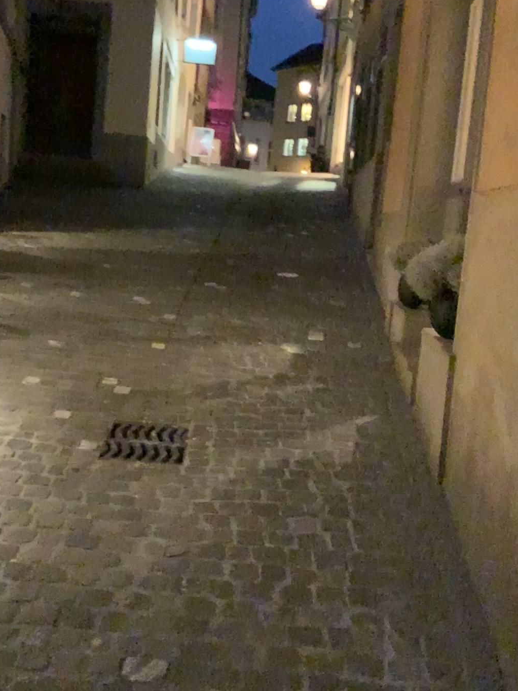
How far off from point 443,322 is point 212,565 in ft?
4.98

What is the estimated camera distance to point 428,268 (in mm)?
3959

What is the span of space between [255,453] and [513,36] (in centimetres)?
195

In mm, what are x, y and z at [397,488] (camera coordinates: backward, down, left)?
(-3350, 570, -555)

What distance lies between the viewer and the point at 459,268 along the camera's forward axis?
11.0 feet

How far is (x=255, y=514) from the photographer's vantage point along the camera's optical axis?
10.1ft

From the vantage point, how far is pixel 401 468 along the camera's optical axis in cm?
353

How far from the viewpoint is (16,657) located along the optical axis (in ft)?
7.05

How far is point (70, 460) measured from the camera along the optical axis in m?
3.39

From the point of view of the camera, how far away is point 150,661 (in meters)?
2.19

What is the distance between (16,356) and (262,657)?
2814 mm

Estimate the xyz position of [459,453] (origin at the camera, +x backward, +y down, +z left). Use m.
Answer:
(-3.18, 0.41, -0.76)

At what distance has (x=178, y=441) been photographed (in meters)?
3.70

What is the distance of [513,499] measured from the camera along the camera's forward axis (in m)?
2.29

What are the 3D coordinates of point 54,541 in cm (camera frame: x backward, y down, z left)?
(-274, 66, 68)
